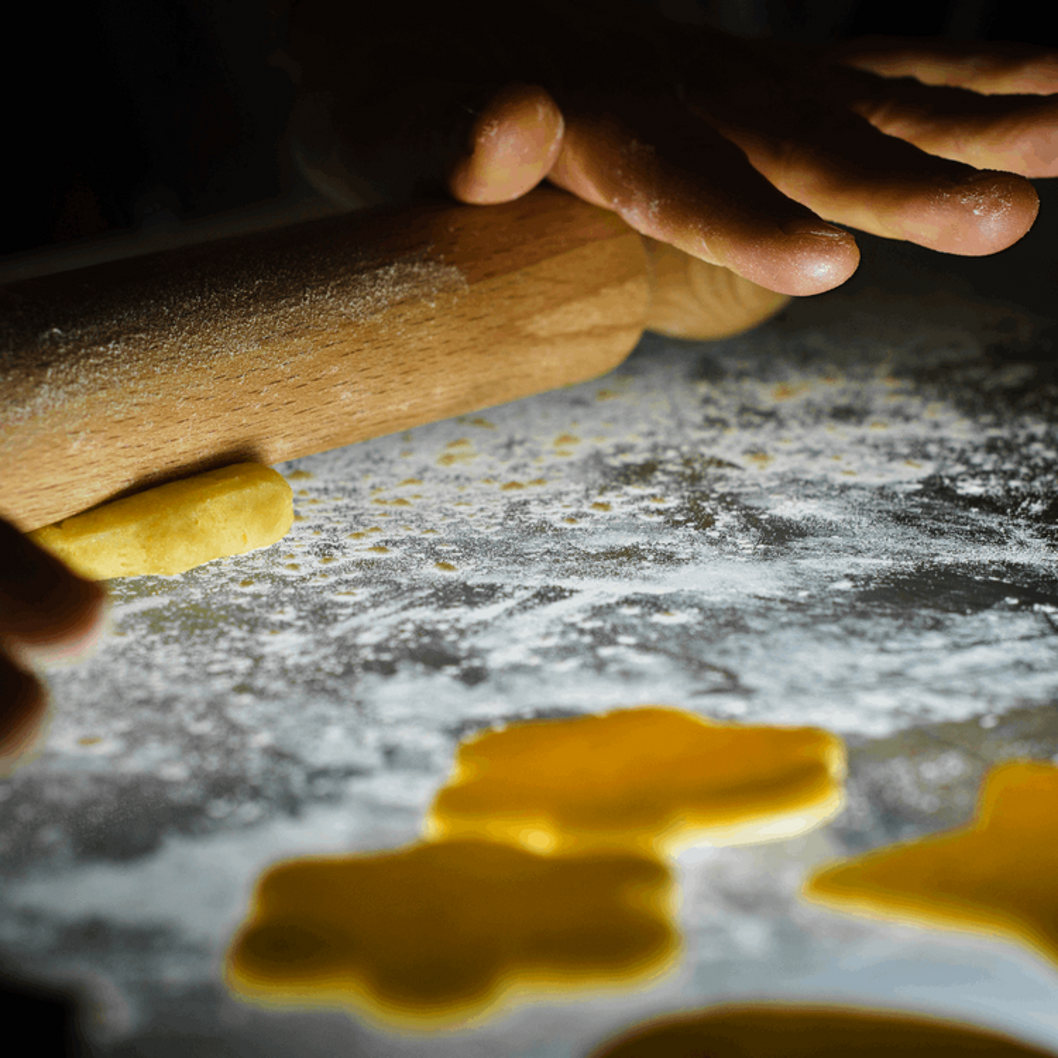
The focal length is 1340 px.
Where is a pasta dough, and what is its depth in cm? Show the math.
Position in the image: (177, 525)
Edges: (50, 550), (292, 497)
Size in pixels = √((292 - 50)² + (550 - 497)²) = 248 px
Physical size ≈ 5.3 cm
Depth = focal length · physical size / size in pixels = 1340 · 5.3 / 248 = 28.6 cm
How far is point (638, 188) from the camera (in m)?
0.306
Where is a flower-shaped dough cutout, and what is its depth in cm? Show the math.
Position in the image: (452, 928)
Edges: (232, 950), (672, 911)
Size in pixels = √((672 - 232)² + (950 - 911)²) = 442 px
Physical size ≈ 7.0 cm
Depth = focal length · physical size / size in pixels = 1340 · 7.0 / 442 = 21.2 cm
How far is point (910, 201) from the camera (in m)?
0.283
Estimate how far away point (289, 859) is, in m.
0.222
